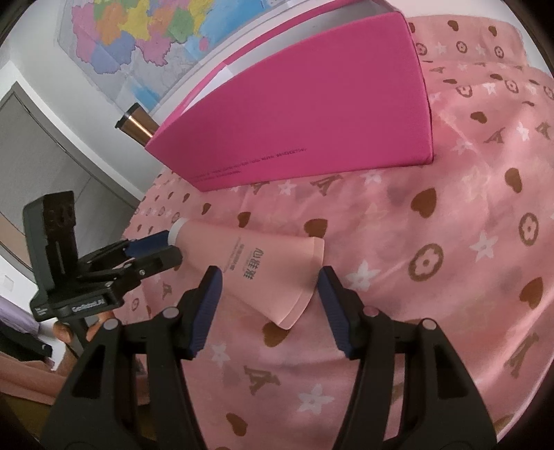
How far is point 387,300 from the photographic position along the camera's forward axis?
3.68 inches

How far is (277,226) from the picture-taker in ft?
0.57

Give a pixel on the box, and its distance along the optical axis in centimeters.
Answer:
(305, 114), 12.5 centimeters

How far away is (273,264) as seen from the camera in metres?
0.13

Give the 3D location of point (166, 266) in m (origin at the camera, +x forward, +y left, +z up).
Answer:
(0.167, 0.089, -0.043)

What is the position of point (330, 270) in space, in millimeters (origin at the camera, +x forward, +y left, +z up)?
(110, -33, -28)

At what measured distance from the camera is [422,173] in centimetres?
11.3

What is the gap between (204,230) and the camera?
18.4cm

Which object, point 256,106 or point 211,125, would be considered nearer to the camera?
point 256,106

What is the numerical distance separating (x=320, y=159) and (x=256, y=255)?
88mm

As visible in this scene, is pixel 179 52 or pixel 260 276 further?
pixel 179 52

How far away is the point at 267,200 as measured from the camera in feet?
0.65

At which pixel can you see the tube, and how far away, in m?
[262,270], 0.136 m

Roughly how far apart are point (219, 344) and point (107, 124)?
105.6cm

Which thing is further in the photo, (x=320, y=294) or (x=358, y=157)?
(x=358, y=157)

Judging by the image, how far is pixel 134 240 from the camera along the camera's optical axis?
0.20 metres

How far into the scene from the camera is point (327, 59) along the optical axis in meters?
0.08

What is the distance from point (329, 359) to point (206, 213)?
21.2 cm

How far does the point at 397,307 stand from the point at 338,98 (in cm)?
11.9
